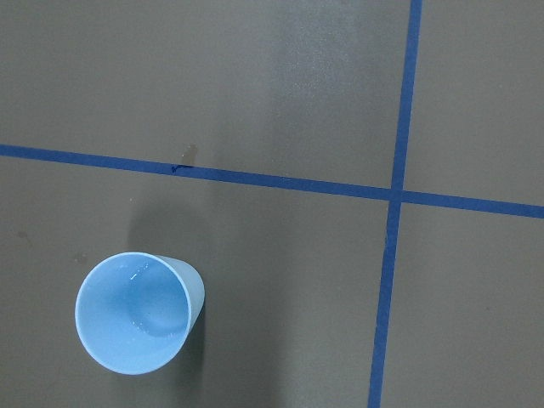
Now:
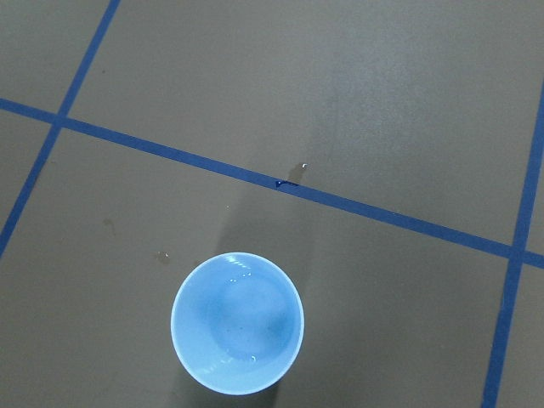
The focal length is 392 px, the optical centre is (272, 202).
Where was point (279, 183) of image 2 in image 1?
[175, 168]
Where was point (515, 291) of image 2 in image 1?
[397, 228]
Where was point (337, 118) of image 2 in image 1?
[218, 95]
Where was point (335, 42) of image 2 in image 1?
[205, 17]
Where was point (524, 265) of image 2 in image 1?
[402, 204]
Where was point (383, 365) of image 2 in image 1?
[291, 313]
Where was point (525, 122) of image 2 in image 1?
[393, 69]
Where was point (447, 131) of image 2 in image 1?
[322, 90]
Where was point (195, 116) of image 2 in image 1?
[84, 117]
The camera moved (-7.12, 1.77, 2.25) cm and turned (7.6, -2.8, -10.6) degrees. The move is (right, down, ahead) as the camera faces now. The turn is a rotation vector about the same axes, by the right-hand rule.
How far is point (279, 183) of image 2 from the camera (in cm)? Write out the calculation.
In image 1: (175, 168)
Lens distortion: small
Without the rotation = (175, 168) rotated by (-7.6, 2.8, 10.6) degrees = (198, 205)
Disparity in x = 198 − 279 = -81 px
Pixels from centre = 198 − 272 = -74 px
Depth = (focal length × move right − pixels from centre × move ahead) / disparity = (392 × (-7.12) − (-74) × 2.25) / (-81) = (-2791.04 − (-166.5)) / (-81) = -2624.54 / (-81) = 32.4 cm
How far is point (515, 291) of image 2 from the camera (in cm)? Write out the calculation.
In image 1: (397, 228)
Lens distortion: small
Without the rotation = (397, 228) rotated by (-7.6, 2.8, 10.6) degrees = (409, 307)
Disparity in x = 409 − 515 = -106 px
Pixels from centre = 409 − 272 = 137 px
Depth = (focal length × move right − pixels from centre × move ahead) / disparity = (392 × (-7.12) − 137 × 2.25) / (-106) = (-2791.04 − 308.25) / (-106) = -3099.29 / (-106) = 29.2 cm
